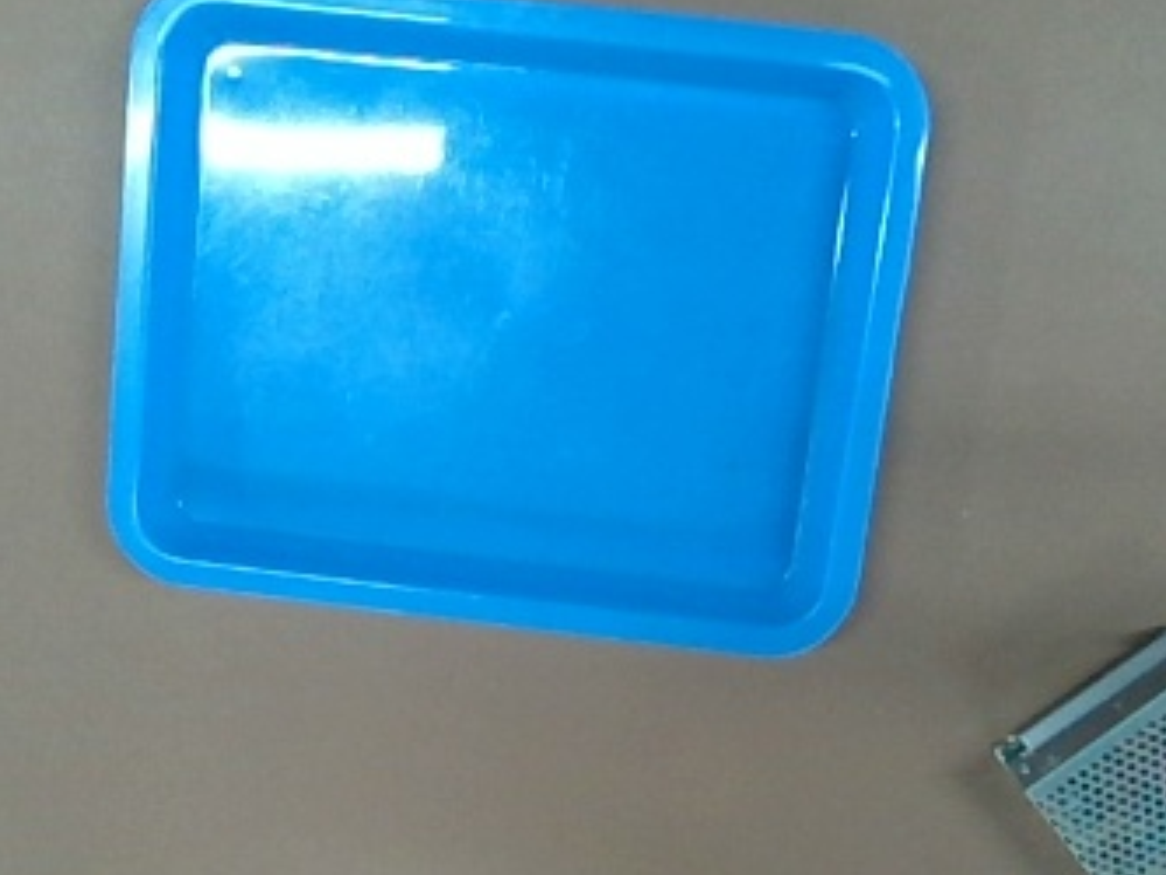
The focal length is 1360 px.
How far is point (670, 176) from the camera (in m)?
0.59
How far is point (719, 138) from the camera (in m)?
0.58
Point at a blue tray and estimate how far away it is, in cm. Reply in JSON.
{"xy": [512, 295], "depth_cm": 60.2}
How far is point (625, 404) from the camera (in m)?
0.61
